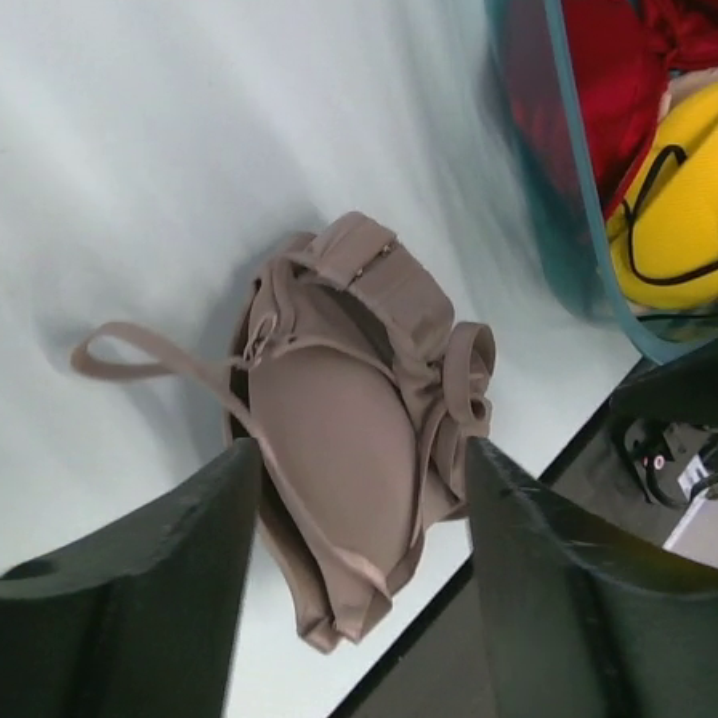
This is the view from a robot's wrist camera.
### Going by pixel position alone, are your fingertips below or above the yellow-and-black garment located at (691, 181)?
Below.

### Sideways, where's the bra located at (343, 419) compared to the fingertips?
Left by 0.8 cm.

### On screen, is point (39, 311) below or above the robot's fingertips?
Above.

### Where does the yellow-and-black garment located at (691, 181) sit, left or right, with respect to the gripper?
Right.

